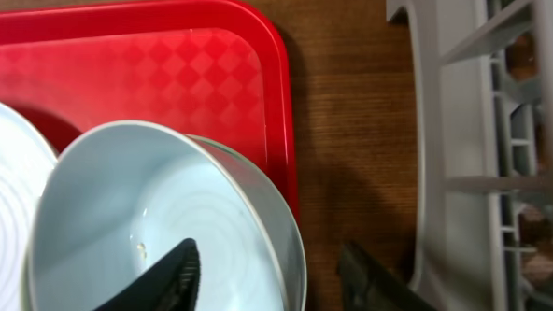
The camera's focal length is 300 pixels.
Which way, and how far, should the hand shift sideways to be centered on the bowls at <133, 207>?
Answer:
Left by 7.5 cm
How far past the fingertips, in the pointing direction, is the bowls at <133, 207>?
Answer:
~6.3 cm
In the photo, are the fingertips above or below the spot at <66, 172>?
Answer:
Below
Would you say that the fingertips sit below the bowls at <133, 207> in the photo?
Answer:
Yes
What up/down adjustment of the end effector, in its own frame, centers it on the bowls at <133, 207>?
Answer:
Down by 3.0 cm
